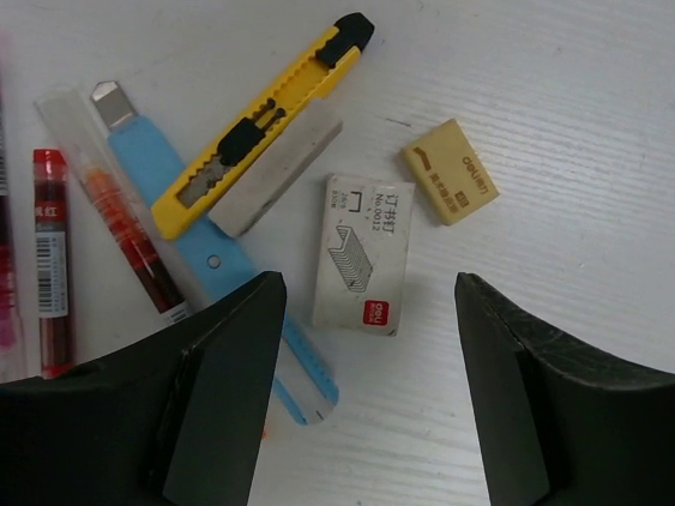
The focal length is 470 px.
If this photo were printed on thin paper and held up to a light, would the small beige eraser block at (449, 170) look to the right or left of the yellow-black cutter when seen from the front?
Right.
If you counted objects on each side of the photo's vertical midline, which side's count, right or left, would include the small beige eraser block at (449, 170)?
Right.
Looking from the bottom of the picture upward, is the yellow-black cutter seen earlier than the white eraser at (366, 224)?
No.
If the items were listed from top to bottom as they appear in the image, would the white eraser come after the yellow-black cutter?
Yes.
